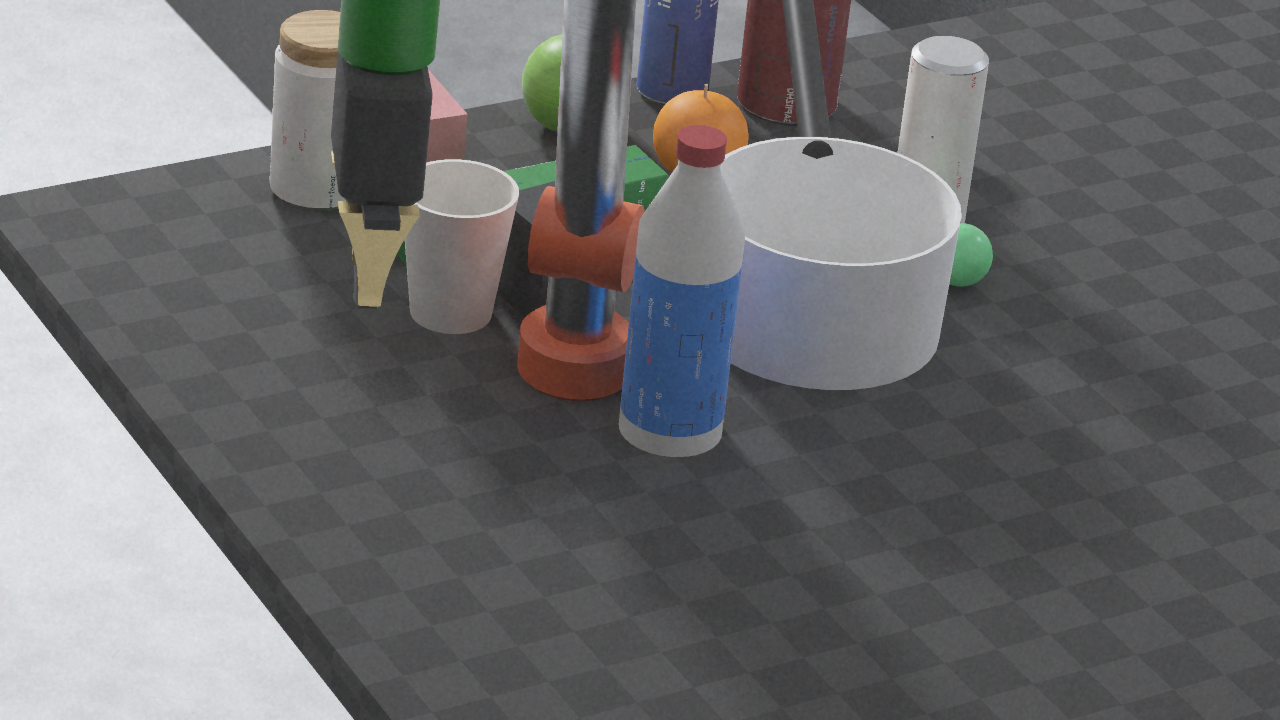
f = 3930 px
From the camera, how far is the can located at (x=945, y=109)? Give it in centimetres. Just the number.
267

Please report the distance between the lens and the cup located at (x=459, y=244). Give it in centimetres. Just the number.
252

How long would a straight line from the bottle located at (x=683, y=305) to the cup located at (x=459, y=244) be? Give it in centimetres. Just the number.
19

I'm wondering how far pixel (x=196, y=451) is from the can located at (x=945, y=109). Give it in centimetres. Just the number.
59

Quick one: depth of the bottle located at (x=683, y=305)? Give it in centimetres. Just the number.
240

Estimate depth: the jar located at (x=305, y=111). Give it in centimetres. Just the number.
264

How far is pixel (x=435, y=619) from where the picture was taken? Give it in centimetres. Just the number.
229

